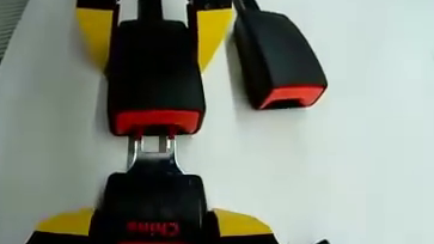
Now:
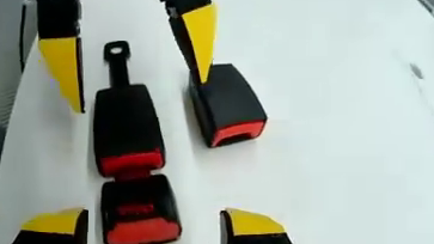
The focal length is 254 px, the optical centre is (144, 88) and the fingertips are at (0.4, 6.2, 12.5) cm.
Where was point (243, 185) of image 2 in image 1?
[284, 159]
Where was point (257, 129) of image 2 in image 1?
[313, 96]
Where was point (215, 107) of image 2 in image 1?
[271, 60]
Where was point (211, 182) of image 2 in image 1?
[251, 150]
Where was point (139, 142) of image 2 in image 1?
[169, 97]
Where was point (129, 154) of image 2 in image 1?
[155, 111]
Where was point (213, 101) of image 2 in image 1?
[268, 52]
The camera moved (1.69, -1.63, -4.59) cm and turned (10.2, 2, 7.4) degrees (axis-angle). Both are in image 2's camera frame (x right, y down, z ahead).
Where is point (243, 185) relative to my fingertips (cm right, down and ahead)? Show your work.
Match in image 1: (284, 159)
Lens distortion: too large to triangulate
Depth ≈ 18.1 cm
Right of the camera ≈ 7.9 cm
Down from the camera ≈ 7.7 cm
From the fingertips = (right, down, depth) - fingertips = (7.9, 7.7, 18.1) - (0.4, 6.2, 12.5) = (7.5, 1.5, 5.6) cm
Between the fingers? no
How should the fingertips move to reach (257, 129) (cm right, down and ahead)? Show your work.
Match in image 1: (313, 96)
Lens distortion: too large to triangulate
Depth ≈ 19.3 cm
Right of the camera ≈ 9.3 cm
Down from the camera ≈ 3.4 cm
From the fingertips = (right, down, depth) - fingertips = (9.3, 3.4, 19.3) - (0.4, 6.2, 12.5) = (8.9, -2.8, 6.8) cm
Between the fingers? no
